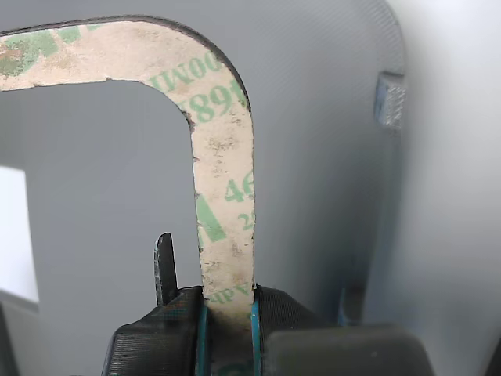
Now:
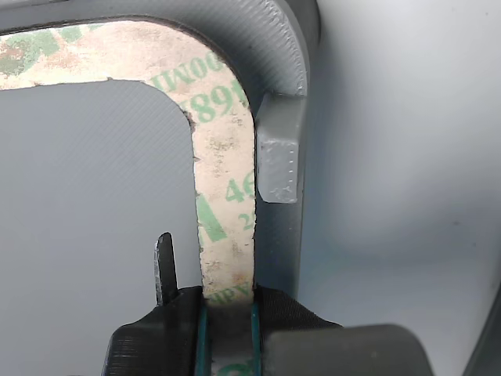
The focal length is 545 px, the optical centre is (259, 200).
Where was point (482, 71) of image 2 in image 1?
out of view
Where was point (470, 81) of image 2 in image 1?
out of view
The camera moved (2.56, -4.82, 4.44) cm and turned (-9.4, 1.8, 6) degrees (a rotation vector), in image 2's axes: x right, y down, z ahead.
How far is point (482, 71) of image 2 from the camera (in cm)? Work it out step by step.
In image 1: out of view, so can't triangulate
Estimated depth ≈ 14.3 cm
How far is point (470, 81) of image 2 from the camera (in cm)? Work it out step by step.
In image 1: out of view, so can't triangulate
Estimated depth ≈ 14.6 cm
